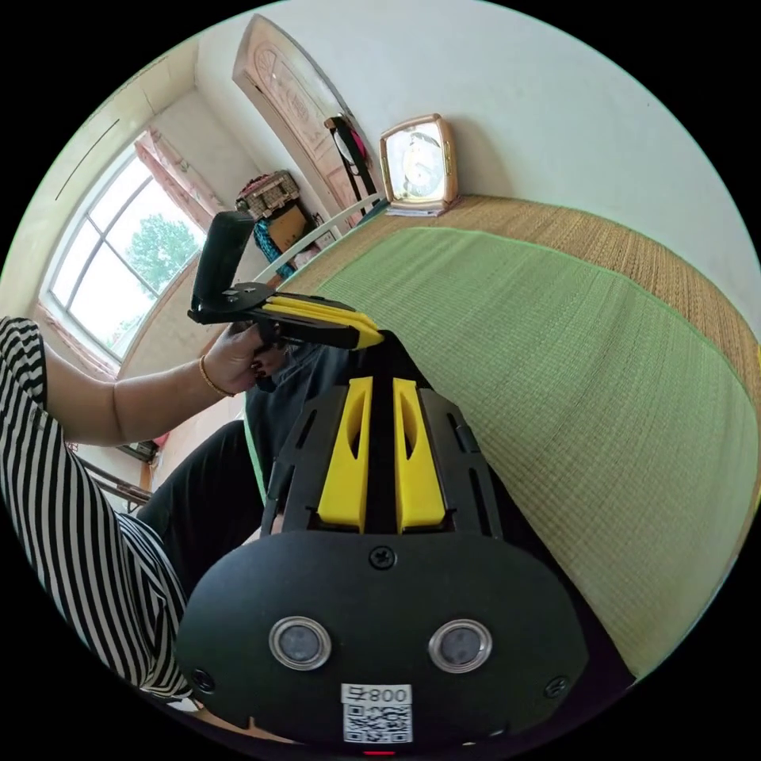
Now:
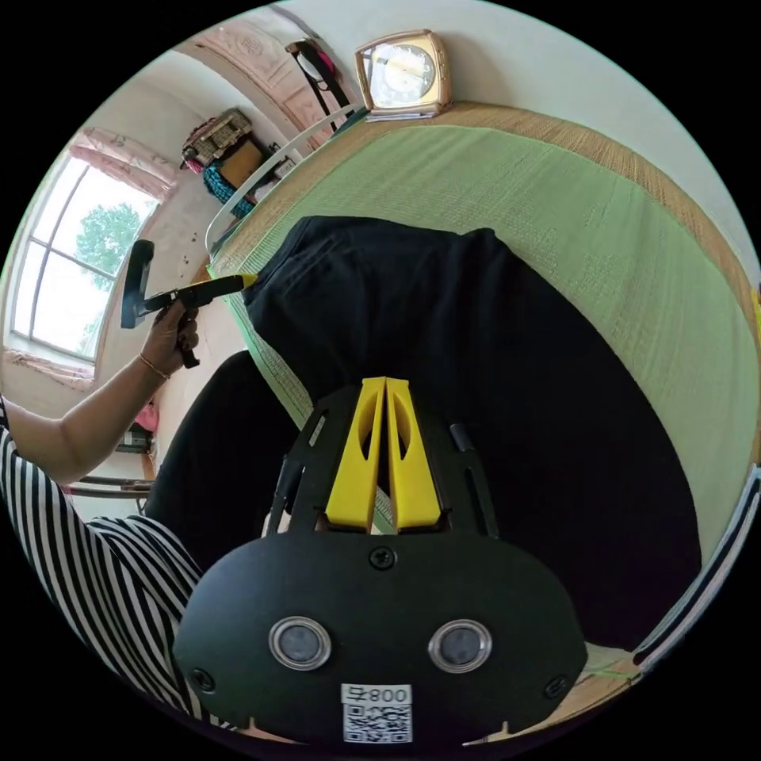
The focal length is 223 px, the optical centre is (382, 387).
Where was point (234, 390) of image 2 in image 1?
[224, 452]
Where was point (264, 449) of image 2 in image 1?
[236, 503]
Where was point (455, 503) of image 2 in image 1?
on the gripper
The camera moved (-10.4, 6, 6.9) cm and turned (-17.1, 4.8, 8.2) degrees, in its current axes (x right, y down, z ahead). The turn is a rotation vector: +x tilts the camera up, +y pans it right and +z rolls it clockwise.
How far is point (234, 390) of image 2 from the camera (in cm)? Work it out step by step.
Same point in image 1: (224, 452)
Lens distortion: too large to triangulate
Estimated depth ≈ 30.2 cm
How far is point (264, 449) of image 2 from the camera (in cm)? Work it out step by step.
Same point in image 1: (236, 503)
Lens distortion: too large to triangulate
Estimated depth ≈ 30.5 cm
